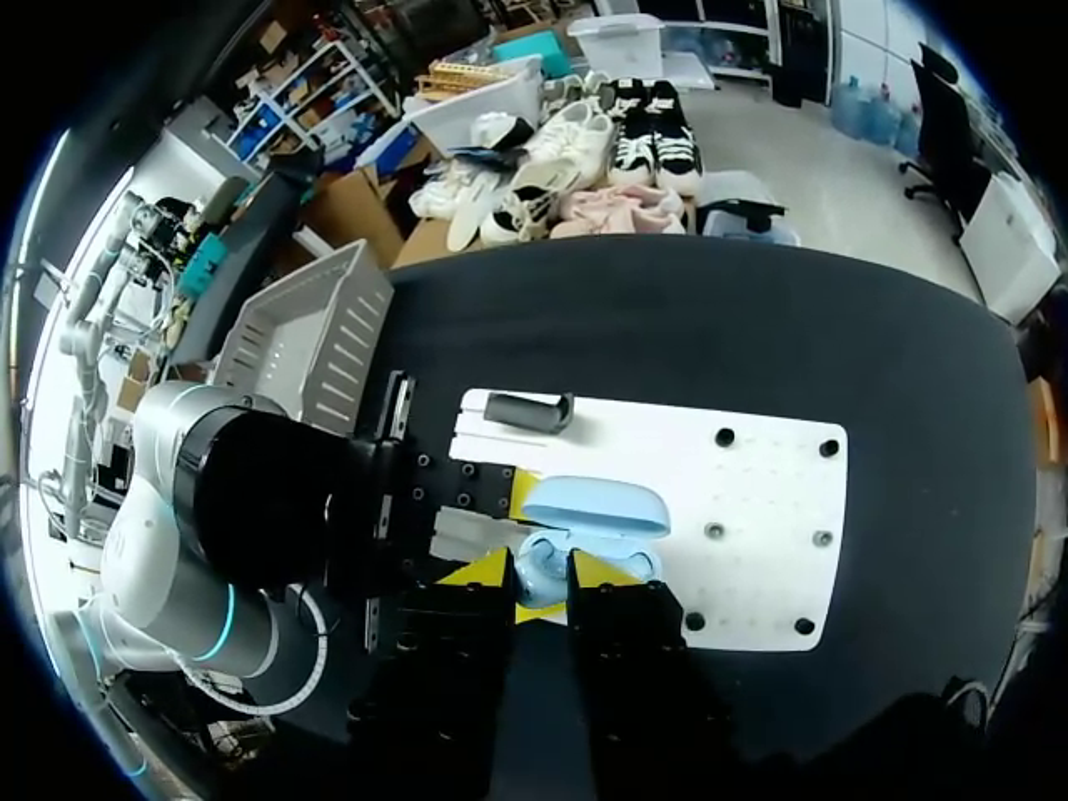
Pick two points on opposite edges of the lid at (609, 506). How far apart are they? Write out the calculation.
Physical span ≈ 4.3 cm
Edges: (525, 497), (668, 513)
Span in the image = √((668 − 525)² + (513 − 497)²) = 144 px
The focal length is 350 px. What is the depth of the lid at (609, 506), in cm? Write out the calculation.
Distance from the camera = focal length × physical span ÷ span in the image = 350 × 4.3 ÷ 144 = 10.5 cm
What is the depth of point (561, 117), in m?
0.612
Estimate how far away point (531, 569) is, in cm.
10.6
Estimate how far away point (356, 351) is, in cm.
32.6
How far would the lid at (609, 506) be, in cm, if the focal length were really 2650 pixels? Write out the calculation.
Distance from the camera = focal length × physical span ÷ span in the image = 2650 × 4.3 ÷ 144 = 79.1 cm
